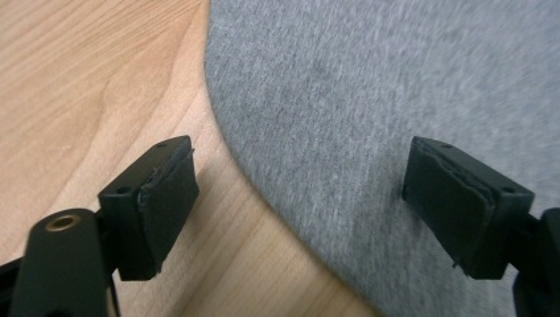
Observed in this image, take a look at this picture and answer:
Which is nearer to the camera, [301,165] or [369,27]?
[301,165]

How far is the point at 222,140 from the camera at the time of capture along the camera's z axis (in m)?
0.108

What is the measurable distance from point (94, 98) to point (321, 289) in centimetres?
11.0

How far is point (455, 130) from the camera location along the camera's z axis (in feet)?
0.360

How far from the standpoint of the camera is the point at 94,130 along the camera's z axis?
107mm

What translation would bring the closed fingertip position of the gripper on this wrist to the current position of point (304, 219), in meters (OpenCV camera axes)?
(-0.002, 0.015, -0.013)

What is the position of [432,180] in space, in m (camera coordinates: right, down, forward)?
(0.044, 0.006, 0.081)

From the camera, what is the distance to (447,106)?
11.7 centimetres

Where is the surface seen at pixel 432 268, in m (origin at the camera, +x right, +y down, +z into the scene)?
(0.049, 0.035, 0.090)

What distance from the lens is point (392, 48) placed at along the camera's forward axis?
0.125m

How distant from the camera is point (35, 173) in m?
0.100

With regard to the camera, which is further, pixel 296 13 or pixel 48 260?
pixel 296 13

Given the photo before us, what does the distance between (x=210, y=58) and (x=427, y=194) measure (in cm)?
9.7

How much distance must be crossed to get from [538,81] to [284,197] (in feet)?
0.401

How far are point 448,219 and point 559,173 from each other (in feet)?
0.242

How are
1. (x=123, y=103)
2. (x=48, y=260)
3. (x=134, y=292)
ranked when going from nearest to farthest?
1. (x=48, y=260)
2. (x=134, y=292)
3. (x=123, y=103)

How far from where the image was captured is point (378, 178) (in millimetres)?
103

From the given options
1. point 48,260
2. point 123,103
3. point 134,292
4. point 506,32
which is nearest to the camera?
point 48,260

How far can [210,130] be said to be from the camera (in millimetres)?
109

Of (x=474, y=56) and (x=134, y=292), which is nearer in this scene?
(x=134, y=292)

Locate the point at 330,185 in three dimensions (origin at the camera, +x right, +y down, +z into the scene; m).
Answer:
(0.019, 0.010, 0.103)

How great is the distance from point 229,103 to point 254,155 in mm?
24

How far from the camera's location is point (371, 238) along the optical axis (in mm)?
98

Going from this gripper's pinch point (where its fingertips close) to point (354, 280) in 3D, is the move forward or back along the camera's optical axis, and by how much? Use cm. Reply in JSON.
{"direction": "back", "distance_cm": 1.9}

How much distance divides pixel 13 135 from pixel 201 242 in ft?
0.265

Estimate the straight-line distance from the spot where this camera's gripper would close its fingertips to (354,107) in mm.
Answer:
33

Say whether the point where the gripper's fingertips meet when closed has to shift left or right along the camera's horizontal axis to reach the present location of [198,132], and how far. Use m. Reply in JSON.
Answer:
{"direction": "left", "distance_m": 0.041}
